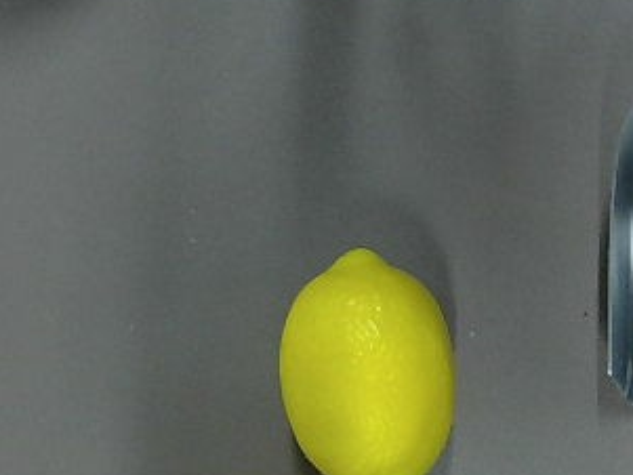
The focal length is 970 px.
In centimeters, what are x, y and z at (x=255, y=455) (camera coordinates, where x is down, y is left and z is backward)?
(8.9, 2.5, -39.5)

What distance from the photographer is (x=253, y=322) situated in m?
0.400

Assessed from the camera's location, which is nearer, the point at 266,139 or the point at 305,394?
the point at 305,394

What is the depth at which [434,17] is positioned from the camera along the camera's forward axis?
0.402 meters

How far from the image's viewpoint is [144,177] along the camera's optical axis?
412mm

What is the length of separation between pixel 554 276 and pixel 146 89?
186mm

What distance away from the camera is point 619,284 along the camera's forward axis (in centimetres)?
36.7

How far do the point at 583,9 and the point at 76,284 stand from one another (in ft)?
0.778

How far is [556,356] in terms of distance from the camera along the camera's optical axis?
383mm

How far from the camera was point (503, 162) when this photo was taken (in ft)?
1.289

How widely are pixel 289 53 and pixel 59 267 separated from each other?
0.131 m

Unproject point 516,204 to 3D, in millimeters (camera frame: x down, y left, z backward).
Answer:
(-13, -81, -390)

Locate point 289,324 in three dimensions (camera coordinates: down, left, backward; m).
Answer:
(0.032, 0.010, -0.352)

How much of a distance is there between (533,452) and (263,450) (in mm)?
109

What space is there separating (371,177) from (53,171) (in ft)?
0.439

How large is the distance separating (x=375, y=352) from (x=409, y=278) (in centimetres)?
3.6

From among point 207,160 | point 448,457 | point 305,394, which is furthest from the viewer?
point 207,160

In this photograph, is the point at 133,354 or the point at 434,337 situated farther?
the point at 133,354

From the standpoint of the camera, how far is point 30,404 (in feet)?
1.342

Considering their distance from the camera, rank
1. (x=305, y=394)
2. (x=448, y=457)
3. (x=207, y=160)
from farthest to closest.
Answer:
(x=207, y=160) > (x=448, y=457) > (x=305, y=394)

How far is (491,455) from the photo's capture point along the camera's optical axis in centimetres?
38.2

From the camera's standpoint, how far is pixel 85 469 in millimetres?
404

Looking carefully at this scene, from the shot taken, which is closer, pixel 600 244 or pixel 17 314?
pixel 600 244
